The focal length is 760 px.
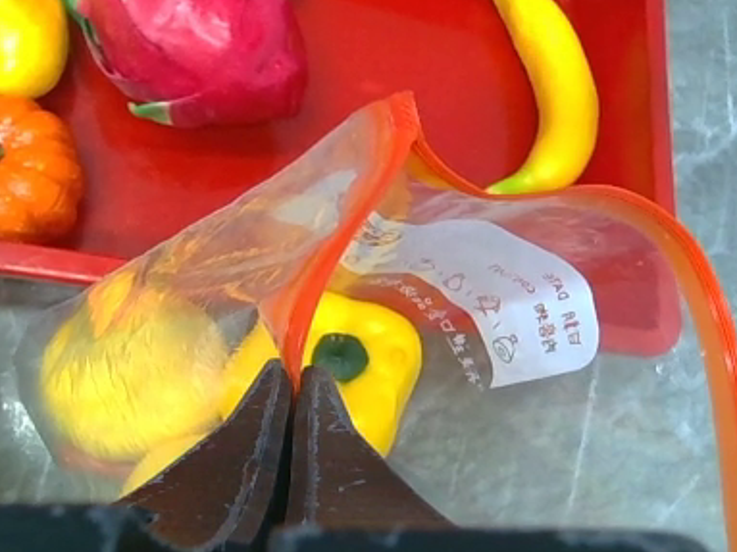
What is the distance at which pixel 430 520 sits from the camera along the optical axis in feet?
0.257

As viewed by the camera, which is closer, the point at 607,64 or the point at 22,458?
the point at 22,458

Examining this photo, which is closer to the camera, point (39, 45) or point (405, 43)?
point (39, 45)

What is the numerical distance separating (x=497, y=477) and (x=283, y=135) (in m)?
0.235

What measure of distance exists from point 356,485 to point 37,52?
1.178ft

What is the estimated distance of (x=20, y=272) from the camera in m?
0.314

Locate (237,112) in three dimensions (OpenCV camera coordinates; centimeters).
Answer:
(-6.7, -8.3, 38.4)

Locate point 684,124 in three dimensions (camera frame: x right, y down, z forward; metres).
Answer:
(0.225, -0.108, 0.550)

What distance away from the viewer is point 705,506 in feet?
1.554

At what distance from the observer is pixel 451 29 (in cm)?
50.4

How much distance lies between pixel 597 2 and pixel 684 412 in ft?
0.919

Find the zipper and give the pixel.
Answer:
[716,383]

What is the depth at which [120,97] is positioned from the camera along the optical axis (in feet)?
1.384

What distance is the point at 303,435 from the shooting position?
10.4 centimetres

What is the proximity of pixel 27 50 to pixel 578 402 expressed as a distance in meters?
0.367

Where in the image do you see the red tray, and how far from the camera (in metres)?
(393, 18), 0.492 metres

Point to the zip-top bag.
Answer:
(489,306)

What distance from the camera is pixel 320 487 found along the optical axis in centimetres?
8.5

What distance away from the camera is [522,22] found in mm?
492

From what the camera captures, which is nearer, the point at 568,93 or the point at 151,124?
the point at 151,124
